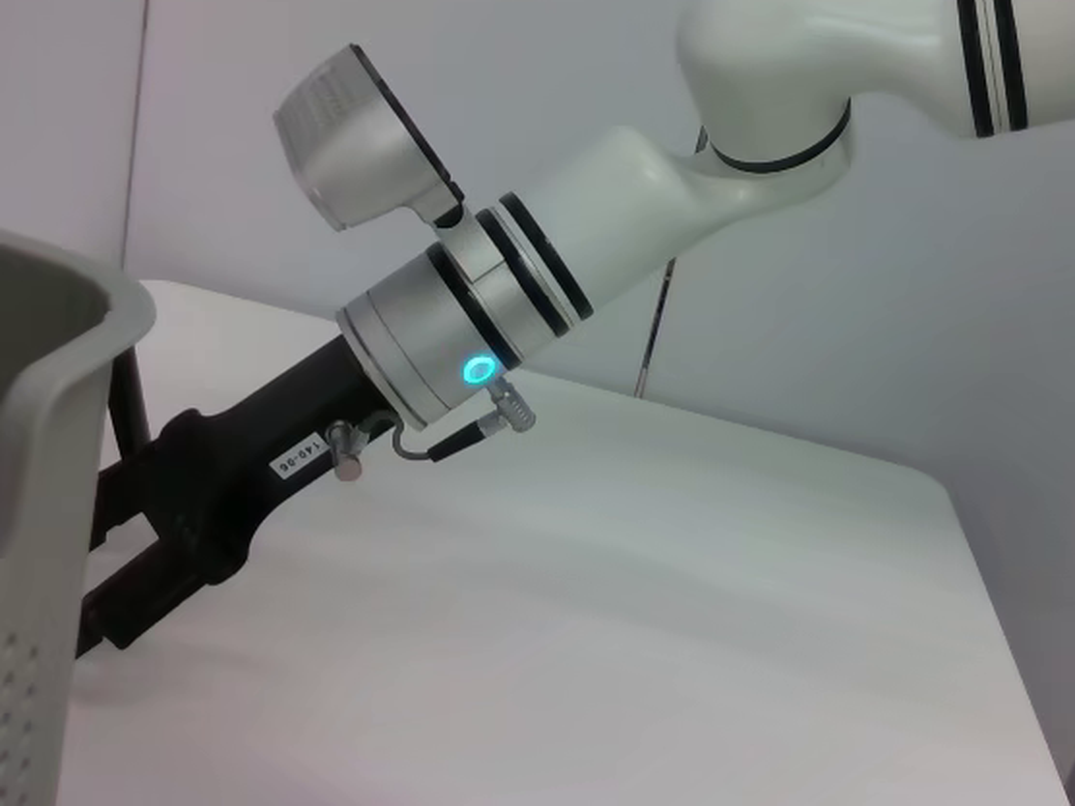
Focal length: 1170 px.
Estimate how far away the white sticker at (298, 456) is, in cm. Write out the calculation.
True size ≈ 1.9 cm
Edge pixels: (277, 471), (322, 441)
Size in the image = √((322 − 277)² + (471 − 441)²) = 54 px
Depth = focal length × true size / size in the image = 1170 × 1.9 / 54 = 41.2 cm
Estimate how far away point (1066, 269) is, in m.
0.779
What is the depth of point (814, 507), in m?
0.716
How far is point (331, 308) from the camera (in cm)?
83.7
